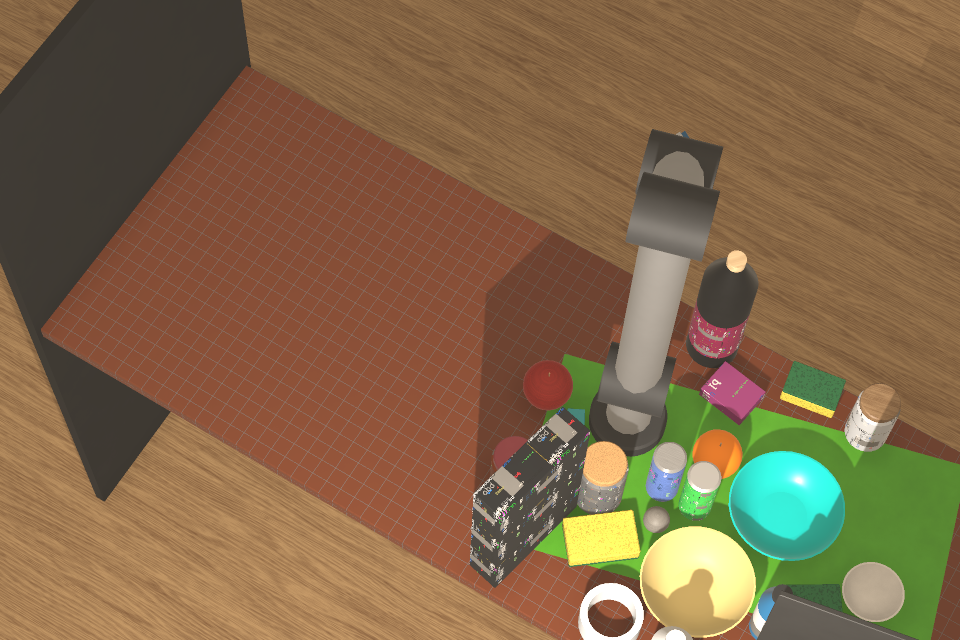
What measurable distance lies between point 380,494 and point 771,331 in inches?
51.43

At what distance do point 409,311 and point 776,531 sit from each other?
708 millimetres

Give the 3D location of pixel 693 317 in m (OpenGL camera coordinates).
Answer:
(0.347, 0.004, -3.353)

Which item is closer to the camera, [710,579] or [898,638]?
[898,638]

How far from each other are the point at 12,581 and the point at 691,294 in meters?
1.516

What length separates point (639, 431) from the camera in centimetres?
333.9

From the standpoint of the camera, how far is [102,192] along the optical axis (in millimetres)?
3383

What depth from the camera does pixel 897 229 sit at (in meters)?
4.456

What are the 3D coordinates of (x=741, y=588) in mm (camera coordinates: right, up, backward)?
(410, -421, -3238)

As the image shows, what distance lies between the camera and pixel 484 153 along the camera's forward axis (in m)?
4.514

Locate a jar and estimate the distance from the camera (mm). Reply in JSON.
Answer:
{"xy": [603, 478], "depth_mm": 3191}

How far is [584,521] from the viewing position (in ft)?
10.757

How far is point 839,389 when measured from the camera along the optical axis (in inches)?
133.14

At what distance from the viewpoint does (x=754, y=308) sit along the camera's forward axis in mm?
4366

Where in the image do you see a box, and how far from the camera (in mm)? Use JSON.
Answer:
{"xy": [732, 393], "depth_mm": 3383}

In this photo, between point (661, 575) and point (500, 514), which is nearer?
point (500, 514)

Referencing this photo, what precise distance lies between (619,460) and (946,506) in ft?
1.834

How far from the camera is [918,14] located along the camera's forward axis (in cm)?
469.7
